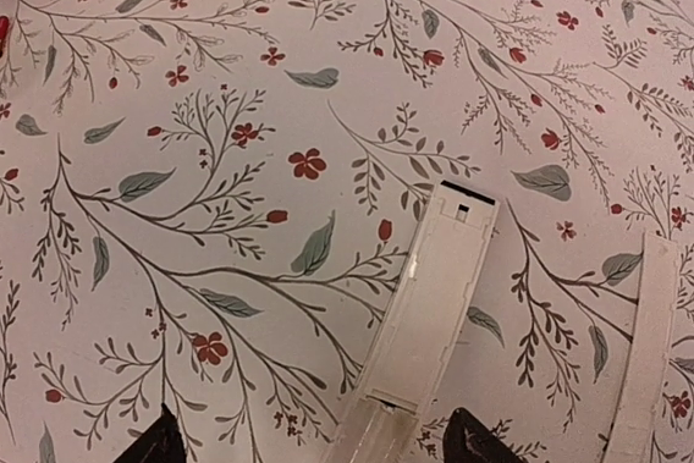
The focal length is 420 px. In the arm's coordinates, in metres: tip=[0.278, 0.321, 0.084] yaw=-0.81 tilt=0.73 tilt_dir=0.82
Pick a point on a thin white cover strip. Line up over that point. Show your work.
Thin white cover strip: pixel (624, 456)
Where the gripper would land: (322, 396)
Gap right in the image ≈ 0.152 m
Gap up in the image ≈ -0.052 m
Image right, in the arm's axes = (cos(yaw), sin(yaw)) = (cos(-0.81), sin(-0.81)) = (0.689, -0.724)
Image up, in the arm's axes = (-sin(yaw), cos(yaw)) = (0.724, 0.689)
Move = gap right × image right + gap up × image up = 0.152 × (0.689, -0.724) + (-0.052) × (0.724, 0.689) = (0.067, -0.146) m
Target = tip + move = (0.278, 0.321) + (0.067, -0.146) = (0.345, 0.175) m
Length of the move = √(0.067² + (-0.146)²) = 0.161 m
Lined up already (within 0.02 m)? 0.161 ≥ 0.02, so no
